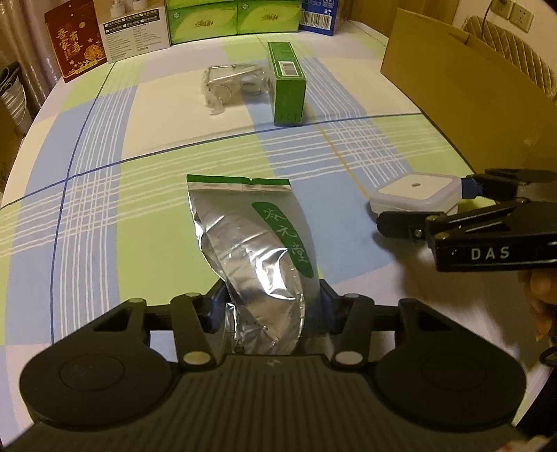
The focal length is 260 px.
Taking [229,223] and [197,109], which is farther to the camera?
[197,109]

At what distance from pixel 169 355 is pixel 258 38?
51.4 centimetres

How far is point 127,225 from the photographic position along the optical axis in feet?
0.62

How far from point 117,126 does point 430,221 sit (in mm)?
324

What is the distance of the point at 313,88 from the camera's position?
0.31 meters

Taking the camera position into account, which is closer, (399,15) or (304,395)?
(304,395)

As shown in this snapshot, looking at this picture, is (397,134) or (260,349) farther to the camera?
(397,134)

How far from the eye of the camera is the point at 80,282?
16.0cm

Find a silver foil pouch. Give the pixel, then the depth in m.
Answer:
(251, 236), 0.134 m

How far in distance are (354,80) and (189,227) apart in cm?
31.6

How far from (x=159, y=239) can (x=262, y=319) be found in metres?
0.11

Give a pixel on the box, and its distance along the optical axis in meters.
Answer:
[414, 196], 0.158 meters

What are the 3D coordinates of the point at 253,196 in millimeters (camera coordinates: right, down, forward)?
(-13, -15, 157)

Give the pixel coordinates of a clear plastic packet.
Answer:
(226, 83)

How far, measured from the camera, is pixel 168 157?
231mm

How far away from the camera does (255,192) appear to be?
0.528 ft

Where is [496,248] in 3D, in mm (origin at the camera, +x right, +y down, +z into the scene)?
(102, 13, 86)

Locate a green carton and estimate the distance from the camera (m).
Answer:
(287, 83), 0.222 m

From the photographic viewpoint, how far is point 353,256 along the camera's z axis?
0.19m

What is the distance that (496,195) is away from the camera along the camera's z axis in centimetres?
15.2

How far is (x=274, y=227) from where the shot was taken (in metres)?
0.14
